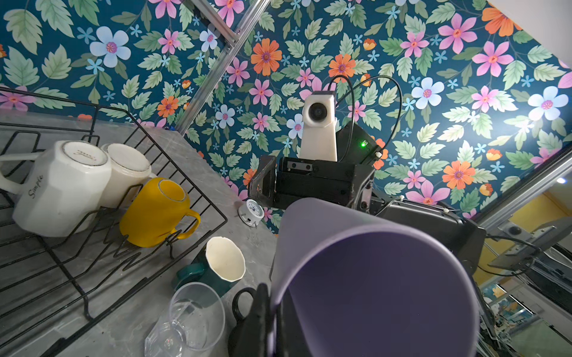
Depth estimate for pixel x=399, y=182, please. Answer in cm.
69.7
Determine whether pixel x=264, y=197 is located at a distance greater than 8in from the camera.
yep
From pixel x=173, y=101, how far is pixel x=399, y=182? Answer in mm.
864
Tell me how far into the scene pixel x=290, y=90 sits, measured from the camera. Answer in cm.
74.1
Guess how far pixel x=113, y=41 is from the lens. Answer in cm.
46.9
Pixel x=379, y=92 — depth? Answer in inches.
26.4
